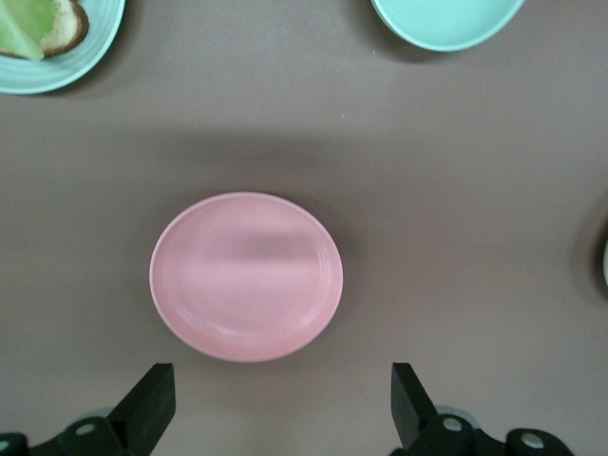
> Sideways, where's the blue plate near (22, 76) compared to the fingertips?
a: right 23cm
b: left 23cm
b
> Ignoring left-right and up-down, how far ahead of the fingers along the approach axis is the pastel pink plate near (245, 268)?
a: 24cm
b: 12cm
a
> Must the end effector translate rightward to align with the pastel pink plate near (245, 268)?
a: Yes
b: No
b
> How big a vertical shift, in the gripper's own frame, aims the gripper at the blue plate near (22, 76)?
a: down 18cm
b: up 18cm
b
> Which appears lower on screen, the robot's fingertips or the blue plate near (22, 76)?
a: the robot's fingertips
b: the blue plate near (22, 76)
a
